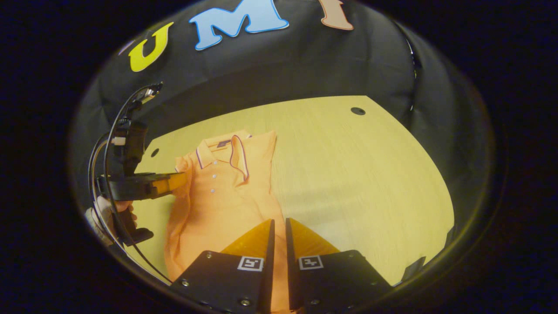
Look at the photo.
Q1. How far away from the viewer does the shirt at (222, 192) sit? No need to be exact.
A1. The shirt at (222, 192) lies at roughly 28 centimeters from the camera.

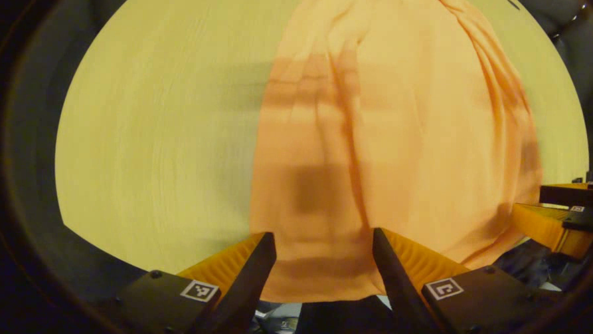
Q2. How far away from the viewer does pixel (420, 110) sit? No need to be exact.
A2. Pixel (420, 110) lies at roughly 16 centimeters from the camera.

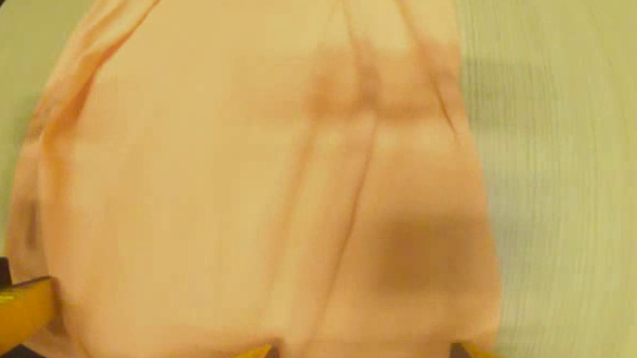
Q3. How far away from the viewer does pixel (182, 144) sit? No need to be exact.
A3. Pixel (182, 144) lies at roughly 17 centimeters from the camera.

